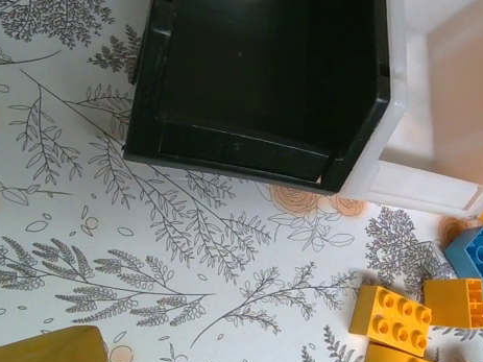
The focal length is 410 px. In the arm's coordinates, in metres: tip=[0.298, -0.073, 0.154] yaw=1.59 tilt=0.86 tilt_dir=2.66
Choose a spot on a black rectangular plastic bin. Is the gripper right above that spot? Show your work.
Black rectangular plastic bin: pixel (264, 77)
Spot straight below the gripper: (175, 325)
Error right in the image ≈ 0.046 m
Error up in the image ≈ 0.154 m
Image right, in the arm's axes = (cos(yaw), sin(yaw)) = (cos(1.59), sin(1.59)) = (-0.019, 1.000)
Image up, in the arm's axes = (-sin(yaw), cos(yaw)) = (-1.000, -0.019)
Move = error right × image right + error up × image up = 0.046 × (-0.019, 1.000) + 0.154 × (-1.000, -0.019) = (-0.155, 0.043) m
Goal = tip + move = (0.298, -0.073) + (-0.155, 0.043) = (0.143, -0.030) m
Distance to move = √((-0.155)² + 0.043²) = 0.161 m
Lined up (within 0.02 m)? 0.161 ≥ 0.02, so no
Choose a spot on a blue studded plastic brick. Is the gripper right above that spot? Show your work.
Blue studded plastic brick: pixel (475, 257)
Spot straight below the gripper: (175, 325)
Error right in the image ≈ 0.212 m
Error up in the image ≈ 0.042 m
Image right, in the arm's axes = (cos(yaw), sin(yaw)) = (cos(1.59), sin(1.59)) = (-0.019, 1.000)
Image up, in the arm's axes = (-sin(yaw), cos(yaw)) = (-1.000, -0.019)
Move = error right × image right + error up × image up = 0.212 × (-0.019, 1.000) + 0.042 × (-1.000, -0.019) = (-0.046, 0.211) m
Goal = tip + move = (0.298, -0.073) + (-0.046, 0.211) = (0.252, 0.138) m
Distance to move = √((-0.046)² + 0.211²) = 0.216 m
Lined up (within 0.02 m)? 0.216 ≥ 0.02, so no
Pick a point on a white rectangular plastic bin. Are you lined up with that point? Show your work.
White rectangular plastic bin: pixel (452, 139)
Spot straight below the gripper: (175, 325)
Error right in the image ≈ 0.198 m
Error up in the image ≈ 0.132 m
Image right, in the arm's axes = (cos(yaw), sin(yaw)) = (cos(1.59), sin(1.59)) = (-0.019, 1.000)
Image up, in the arm's axes = (-sin(yaw), cos(yaw)) = (-1.000, -0.019)
Move = error right × image right + error up × image up = 0.198 × (-0.019, 1.000) + 0.132 × (-1.000, -0.019) = (-0.136, 0.195) m
Goal = tip + move = (0.298, -0.073) + (-0.136, 0.195) = (0.162, 0.122) m
Distance to move = √((-0.136)² + 0.195²) = 0.238 m
Lined up (within 0.02 m)? 0.238 ≥ 0.02, so no
